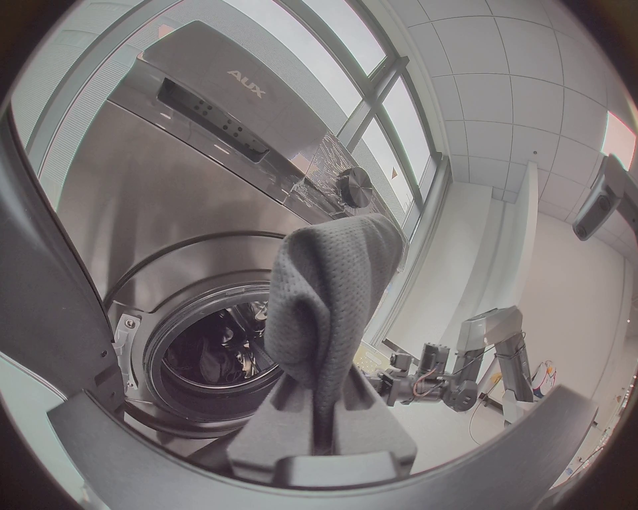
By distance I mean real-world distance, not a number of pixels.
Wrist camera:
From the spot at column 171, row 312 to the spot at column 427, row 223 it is 2.53 m.
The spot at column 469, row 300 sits 1.79 m from the camera.
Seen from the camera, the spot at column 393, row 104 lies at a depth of 1.24 m.
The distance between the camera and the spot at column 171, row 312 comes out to 0.15 m.
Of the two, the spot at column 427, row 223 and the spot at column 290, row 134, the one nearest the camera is the spot at column 290, row 134.
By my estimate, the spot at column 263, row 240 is 0.20 m from the camera.
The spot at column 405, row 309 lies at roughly 2.21 m from the camera.
